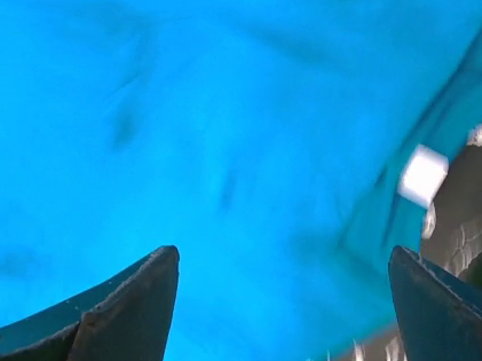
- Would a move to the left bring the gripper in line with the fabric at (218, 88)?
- Yes.
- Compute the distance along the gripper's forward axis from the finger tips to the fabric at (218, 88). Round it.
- 16cm.
